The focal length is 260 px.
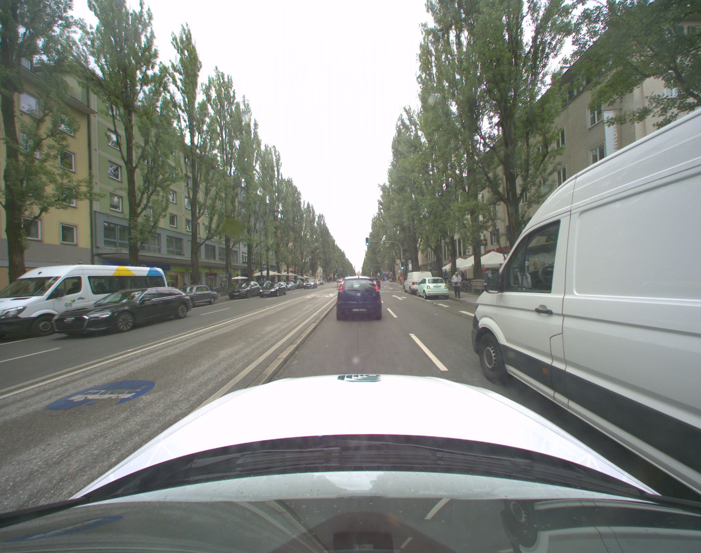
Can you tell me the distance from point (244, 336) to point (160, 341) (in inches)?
79.1

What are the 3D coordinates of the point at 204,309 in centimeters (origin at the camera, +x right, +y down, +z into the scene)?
(-890, 204, 1543)

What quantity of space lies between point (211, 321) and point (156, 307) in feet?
7.65

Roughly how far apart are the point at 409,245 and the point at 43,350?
4650 cm

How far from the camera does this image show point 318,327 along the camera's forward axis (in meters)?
8.17

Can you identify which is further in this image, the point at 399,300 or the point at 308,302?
the point at 399,300

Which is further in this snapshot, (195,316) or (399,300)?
(399,300)

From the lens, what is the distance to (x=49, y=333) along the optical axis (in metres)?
9.09

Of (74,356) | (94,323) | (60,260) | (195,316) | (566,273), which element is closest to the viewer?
(566,273)

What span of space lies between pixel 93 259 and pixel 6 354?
2042 cm

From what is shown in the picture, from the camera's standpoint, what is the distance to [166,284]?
14772 millimetres

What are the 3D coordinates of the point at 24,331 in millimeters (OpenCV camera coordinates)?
(-10782, 1832, 8549)

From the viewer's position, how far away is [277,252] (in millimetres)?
53876

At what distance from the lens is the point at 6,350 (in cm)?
699

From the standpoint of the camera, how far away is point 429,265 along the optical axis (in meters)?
71.1

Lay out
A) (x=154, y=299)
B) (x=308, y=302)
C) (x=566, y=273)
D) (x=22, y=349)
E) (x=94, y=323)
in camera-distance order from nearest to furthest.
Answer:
(x=566, y=273) < (x=22, y=349) < (x=94, y=323) < (x=154, y=299) < (x=308, y=302)

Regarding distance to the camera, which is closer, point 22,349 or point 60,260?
point 22,349

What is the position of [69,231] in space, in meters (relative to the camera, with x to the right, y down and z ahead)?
(-22.68, -3.38, 20.79)

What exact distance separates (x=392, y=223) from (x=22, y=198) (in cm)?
4636

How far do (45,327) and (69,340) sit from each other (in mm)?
2031

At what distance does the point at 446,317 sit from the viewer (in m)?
9.66

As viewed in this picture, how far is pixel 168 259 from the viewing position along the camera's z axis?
28383mm

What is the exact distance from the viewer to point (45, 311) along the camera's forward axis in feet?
29.7
